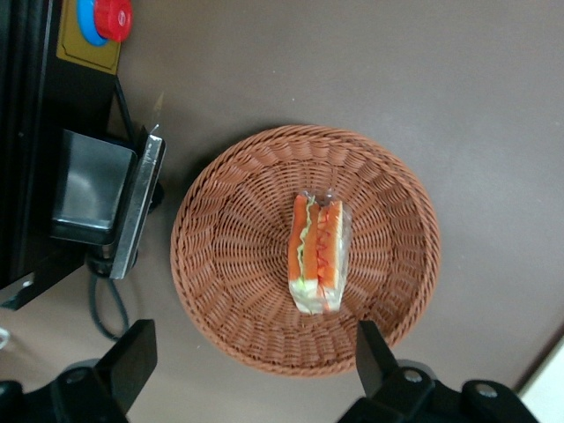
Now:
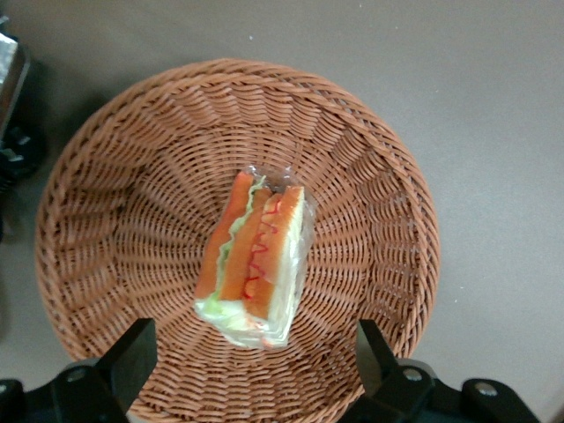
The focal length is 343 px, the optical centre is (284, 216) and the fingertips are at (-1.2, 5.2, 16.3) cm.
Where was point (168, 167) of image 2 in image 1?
[246, 196]
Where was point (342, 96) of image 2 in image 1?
[363, 141]
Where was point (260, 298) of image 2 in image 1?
[328, 277]
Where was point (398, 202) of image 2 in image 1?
[407, 203]
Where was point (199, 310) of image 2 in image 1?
[292, 287]
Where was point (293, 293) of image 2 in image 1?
[343, 272]
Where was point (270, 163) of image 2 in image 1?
[315, 185]
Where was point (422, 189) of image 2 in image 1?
[422, 194]
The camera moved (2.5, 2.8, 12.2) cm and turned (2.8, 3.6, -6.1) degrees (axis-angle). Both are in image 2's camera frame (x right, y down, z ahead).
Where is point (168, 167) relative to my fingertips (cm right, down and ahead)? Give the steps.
Match in image 1: (246, 196)
Lens distortion: small
Without the rotation = (246, 196) rotated by (-2.8, -3.6, 6.1) degrees = (226, 208)
Shift in x = 226 - 168 = 58 px
Pixels from centre = 226 - 284 = -58 px
Depth = (focal length * move right - pixels from centre * move ahead) / shift = (343 * 2.5 - (-58) * 12.2) / 58 = (857.5 - (-707.6)) / 58 = 1565.1 / 58 = 27.0 cm
Right of the camera = (x - centre x) * depth / focal length = (168 - 284) * 27.0 / 343 = -9.1 cm
Down from the camera = (y - centre y) * depth / focal length = (167 - 216) * 27.0 / 343 = -3.9 cm
From the fingertips = (right, down, depth) - fingertips = (-9.1, -3.9, 27.0) - (-1.2, 5.2, 16.3) = (-7.9, -9.1, 10.7) cm
Between the fingers? no
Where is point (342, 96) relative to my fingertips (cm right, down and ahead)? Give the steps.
Match in image 1: (363, 141)
Lens distortion: small
Without the rotation = (363, 141) rotated by (-2.8, -3.6, 6.1) degrees = (346, 167)
Shift in y = 167 - 96 = 71 px
Pixels from centre = 167 - 216 = -49 px
Depth = (focal length * move down - pixels from centre * move ahead) / shift = (343 * 2.8 - (-49) * 12.2) / 71 = (960.4 - (-597.8)) / 71 = 1558.2 / 71 = 21.9 cm
Right of the camera = (x - centre x) * depth / focal length = (342 - 284) * 21.9 / 343 = 3.7 cm
Down from the camera = (y - centre y) * depth / focal length = (96 - 216) * 21.9 / 343 = -7.7 cm
From the fingertips = (right, down, depth) - fingertips = (3.7, -7.7, 21.9) - (-1.2, 5.2, 16.3) = (4.9, -12.9, 5.6) cm
Between the fingers? no
